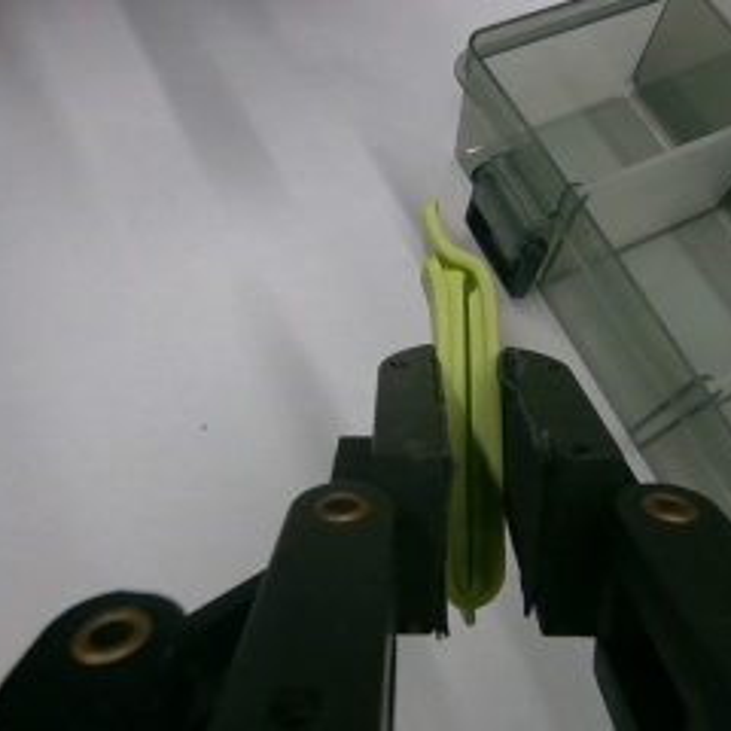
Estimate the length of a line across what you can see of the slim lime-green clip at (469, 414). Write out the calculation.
Real span ≈ 5.7 cm
Edge pixels: (458, 249), (482, 605)
Span in pixels = √((482 - 458)² + (605 - 249)²) = 357 px
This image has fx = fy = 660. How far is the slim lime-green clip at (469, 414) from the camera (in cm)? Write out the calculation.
Depth = focal length · real span / span in pixels = 660 · 5.7 / 357 = 10.5 cm
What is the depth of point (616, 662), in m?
0.069
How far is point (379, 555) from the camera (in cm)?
6.2
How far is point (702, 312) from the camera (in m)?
0.178
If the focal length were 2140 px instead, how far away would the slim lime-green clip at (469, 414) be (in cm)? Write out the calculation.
Depth = focal length · real span / span in pixels = 2140 · 5.7 / 357 = 34.2 cm
